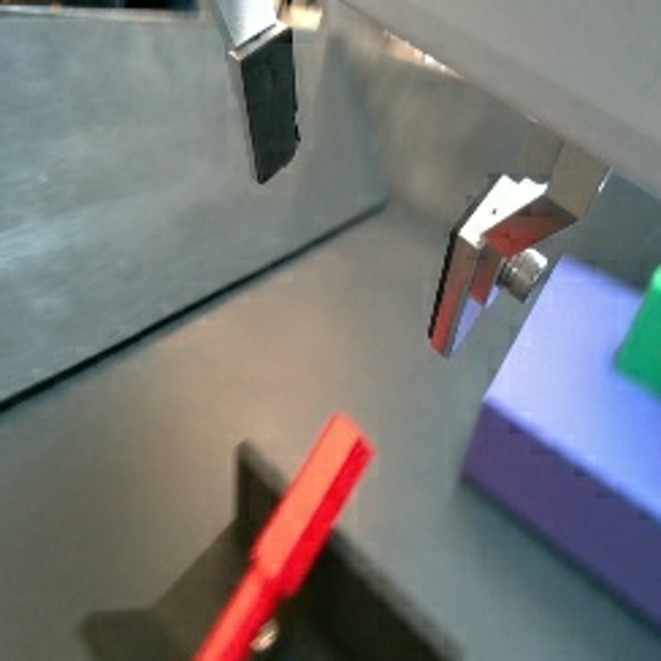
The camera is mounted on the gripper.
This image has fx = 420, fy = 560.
**Question:** please estimate depth for the spot at (377, 193)
1. 313 mm
2. 576 mm
**Answer:** 2. 576 mm

**Question:** If you stretched a string from the spot at (377, 193) straight to the spot at (212, 518), how long would it be?
1. 106 mm
2. 425 mm
3. 212 mm
4. 851 mm
**Answer:** 2. 425 mm

**Question:** what is distance of the spot at (36, 215) to the camera
1. 40 mm
2. 290 mm
3. 150 mm
4. 77 mm
**Answer:** 2. 290 mm

**Question:** Check whether the distance from the camera to the spot at (656, 58) is below 90 mm.
1. Yes
2. No
**Answer:** 1. Yes

**Question:** Report the depth value at the spot at (153, 613).
1. 192 mm
2. 354 mm
3. 652 mm
**Answer:** 1. 192 mm

**Question:** What's the depth of the spot at (648, 334) in this frame?
1. 282 mm
2. 195 mm
3. 134 mm
**Answer:** 1. 282 mm

